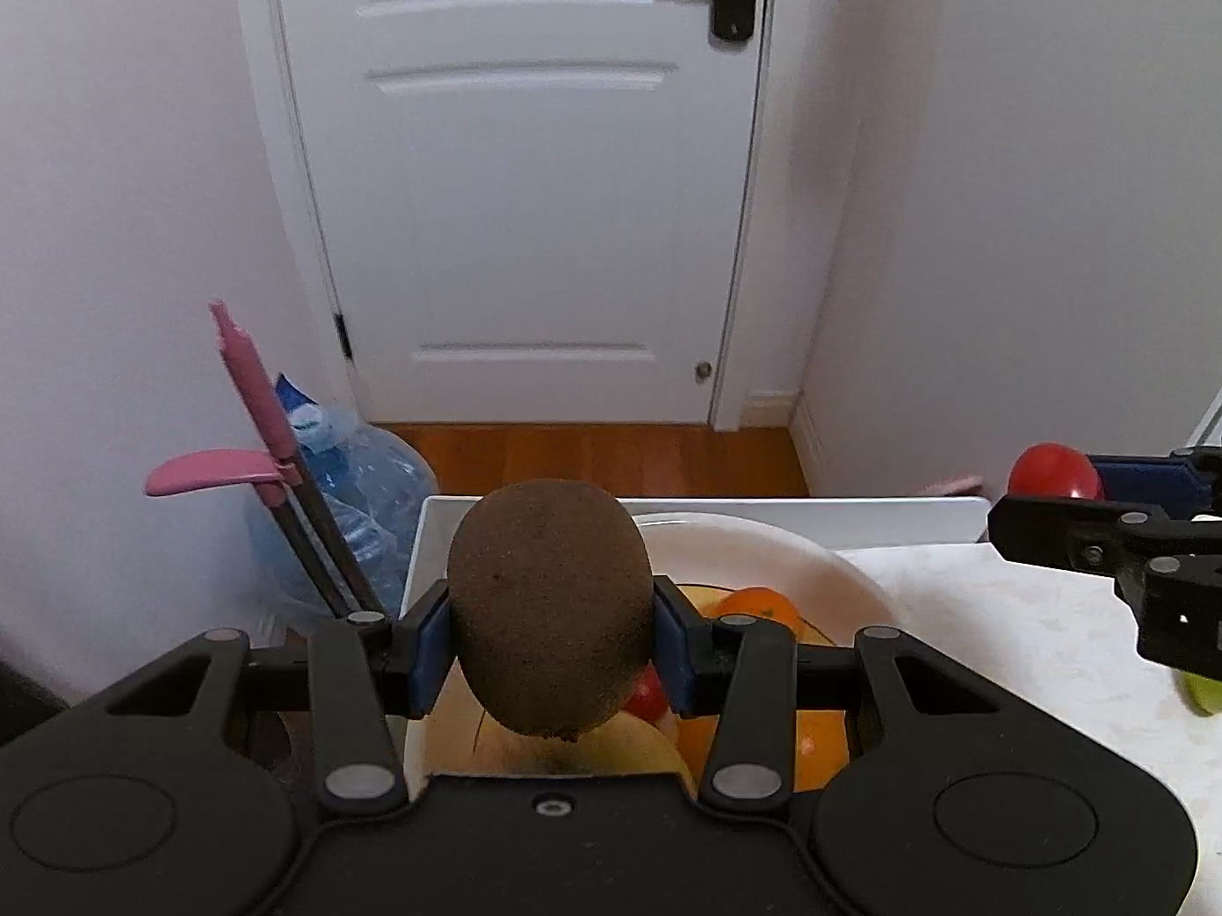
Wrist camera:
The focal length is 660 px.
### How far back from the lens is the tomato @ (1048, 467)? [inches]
I'd say 5.5 inches.

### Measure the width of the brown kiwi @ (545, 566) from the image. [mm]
Looks like 41 millimeters.

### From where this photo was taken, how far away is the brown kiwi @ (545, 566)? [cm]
13.1 centimeters.

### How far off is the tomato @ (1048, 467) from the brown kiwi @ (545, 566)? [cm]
Just about 13.6 centimeters.

